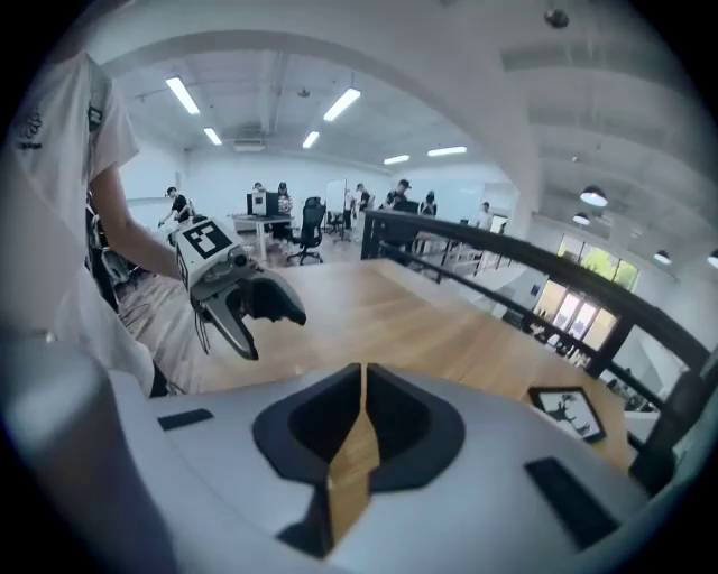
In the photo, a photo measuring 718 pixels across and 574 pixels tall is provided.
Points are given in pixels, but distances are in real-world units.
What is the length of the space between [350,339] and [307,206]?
2.813 metres

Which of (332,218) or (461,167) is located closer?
(461,167)

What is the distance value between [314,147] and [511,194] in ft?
22.491

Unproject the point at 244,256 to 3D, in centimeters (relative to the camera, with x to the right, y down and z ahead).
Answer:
(-17.2, -3.8, 21.2)

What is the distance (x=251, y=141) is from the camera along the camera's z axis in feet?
13.534

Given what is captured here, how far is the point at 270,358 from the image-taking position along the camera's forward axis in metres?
0.300

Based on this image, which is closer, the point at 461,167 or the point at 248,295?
the point at 248,295

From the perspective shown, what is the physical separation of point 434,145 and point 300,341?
21.423ft

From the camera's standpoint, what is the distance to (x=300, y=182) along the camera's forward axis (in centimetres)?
562.3

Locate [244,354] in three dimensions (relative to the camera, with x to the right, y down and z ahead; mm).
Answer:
(-129, 78, 152)

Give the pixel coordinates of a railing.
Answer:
[527,264]

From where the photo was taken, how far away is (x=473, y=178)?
4244mm

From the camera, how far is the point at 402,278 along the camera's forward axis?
75.2 cm

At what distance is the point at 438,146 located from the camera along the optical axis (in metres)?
4.380

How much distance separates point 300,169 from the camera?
5465 millimetres

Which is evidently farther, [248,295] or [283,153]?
[283,153]

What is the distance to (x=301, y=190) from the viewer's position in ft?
18.810

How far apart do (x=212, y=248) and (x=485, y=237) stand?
84.1cm

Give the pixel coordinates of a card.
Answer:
(570, 412)
